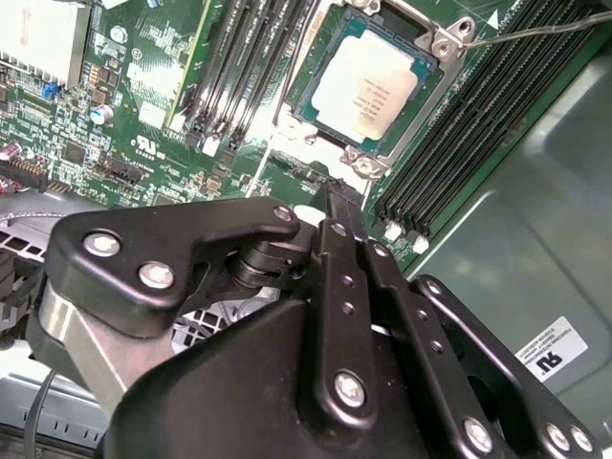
Question: Hey, how wide's the cpu?
Answer: 4.4 cm

Question: If I'm looking through this camera, how far away is the lever?
Answer: 17.3 cm

Question: How far away does the cpu sit from the point where this was shot?
Answer: 18.7 cm

